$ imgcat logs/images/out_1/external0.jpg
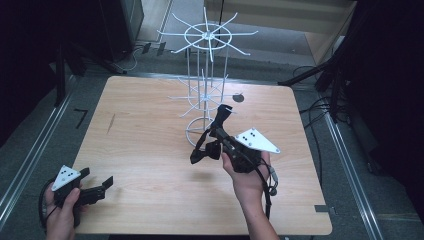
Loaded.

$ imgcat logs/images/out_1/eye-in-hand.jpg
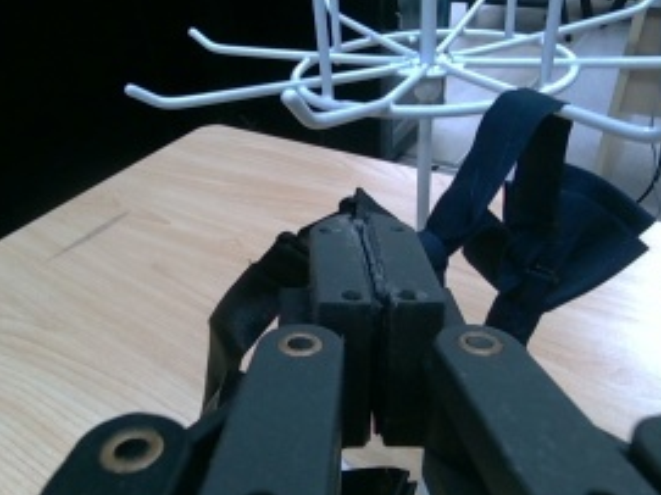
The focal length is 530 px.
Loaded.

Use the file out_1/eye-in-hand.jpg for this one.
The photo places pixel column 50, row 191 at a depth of 1.101 metres.
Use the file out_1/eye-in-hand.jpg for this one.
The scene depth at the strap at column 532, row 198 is 0.168 metres.
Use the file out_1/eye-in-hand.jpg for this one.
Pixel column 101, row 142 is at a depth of 1.179 metres.
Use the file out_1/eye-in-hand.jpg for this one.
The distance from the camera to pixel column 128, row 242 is 0.467 metres.
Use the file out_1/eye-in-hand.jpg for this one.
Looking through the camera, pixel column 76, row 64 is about 1.068 metres away.
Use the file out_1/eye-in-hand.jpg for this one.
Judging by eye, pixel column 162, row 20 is 1.214 metres from the camera.
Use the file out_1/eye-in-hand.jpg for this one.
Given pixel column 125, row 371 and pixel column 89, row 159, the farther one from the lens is pixel column 89, row 159.
